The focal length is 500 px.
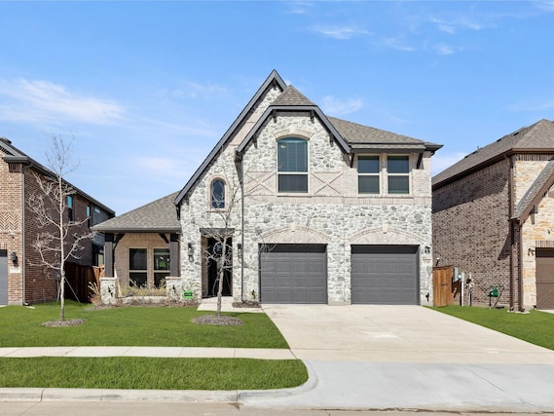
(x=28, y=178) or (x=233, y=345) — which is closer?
(x=233, y=345)

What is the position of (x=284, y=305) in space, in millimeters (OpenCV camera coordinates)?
(340, 4260, 21750)

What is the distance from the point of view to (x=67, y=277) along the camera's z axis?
26.0m

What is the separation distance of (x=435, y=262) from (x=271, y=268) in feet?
37.3

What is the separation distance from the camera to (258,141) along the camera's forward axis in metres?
22.2

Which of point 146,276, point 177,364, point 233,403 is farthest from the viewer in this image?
point 146,276

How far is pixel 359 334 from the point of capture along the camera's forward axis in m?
14.9

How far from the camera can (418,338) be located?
1446 cm

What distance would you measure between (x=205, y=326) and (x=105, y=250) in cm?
1026

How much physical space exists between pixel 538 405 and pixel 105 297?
17527 mm

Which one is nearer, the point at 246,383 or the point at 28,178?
the point at 246,383

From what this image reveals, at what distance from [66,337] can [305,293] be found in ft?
37.3

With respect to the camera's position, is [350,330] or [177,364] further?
[350,330]

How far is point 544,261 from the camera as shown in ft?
68.1

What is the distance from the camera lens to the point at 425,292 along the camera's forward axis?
22134mm

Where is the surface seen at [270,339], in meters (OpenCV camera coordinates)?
(-0.18, 3.54, 13.39)

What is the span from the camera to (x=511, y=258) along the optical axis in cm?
2083

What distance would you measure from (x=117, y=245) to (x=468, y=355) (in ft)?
55.8

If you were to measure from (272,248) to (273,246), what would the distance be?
0.32ft

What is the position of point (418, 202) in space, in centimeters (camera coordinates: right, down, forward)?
(635, -26, 2235)

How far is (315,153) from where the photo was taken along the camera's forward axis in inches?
875

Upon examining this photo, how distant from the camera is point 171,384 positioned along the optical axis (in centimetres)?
868

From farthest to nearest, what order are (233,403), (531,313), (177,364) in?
(531,313)
(177,364)
(233,403)
